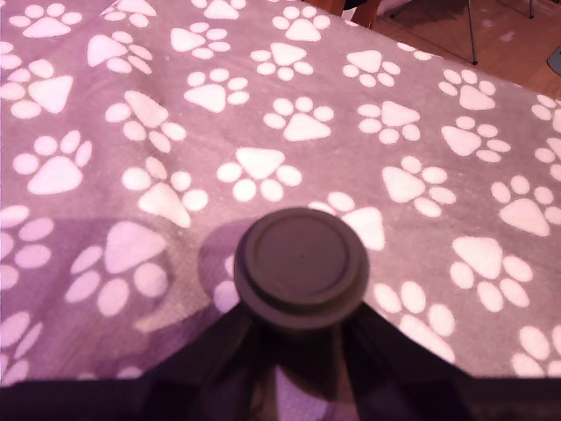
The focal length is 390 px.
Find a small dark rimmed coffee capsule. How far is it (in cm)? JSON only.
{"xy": [300, 266], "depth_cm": 9.5}
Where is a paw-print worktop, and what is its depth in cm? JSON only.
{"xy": [264, 105], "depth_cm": 19.3}
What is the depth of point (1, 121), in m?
0.17
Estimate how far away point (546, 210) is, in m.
0.17
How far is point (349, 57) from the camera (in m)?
0.22
